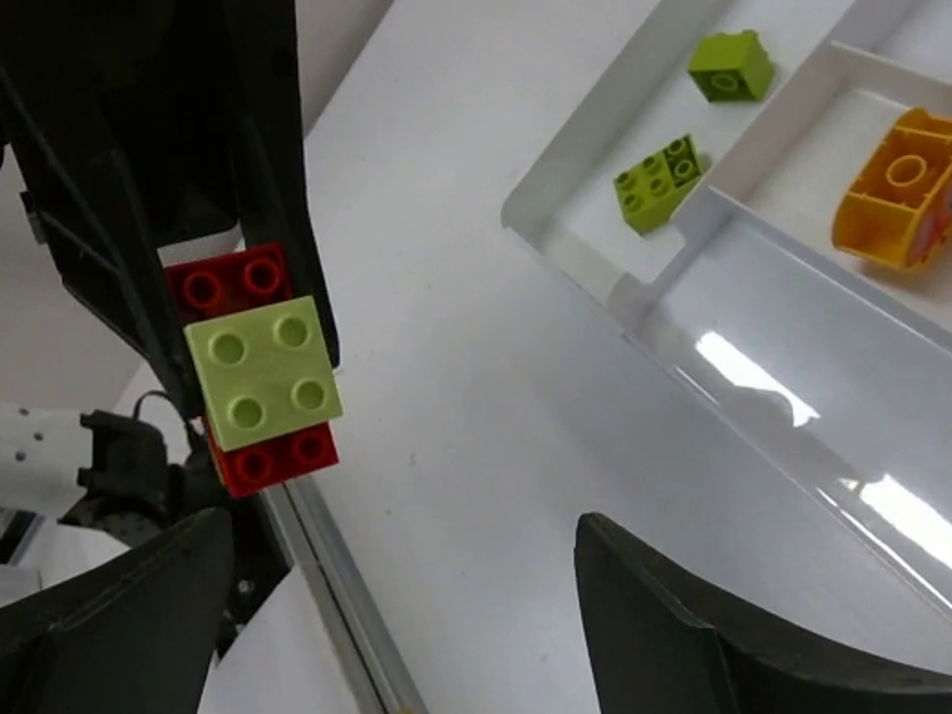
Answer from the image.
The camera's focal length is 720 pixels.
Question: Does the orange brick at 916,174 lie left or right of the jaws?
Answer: Right.

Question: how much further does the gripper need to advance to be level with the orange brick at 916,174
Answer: 7.3 inches.

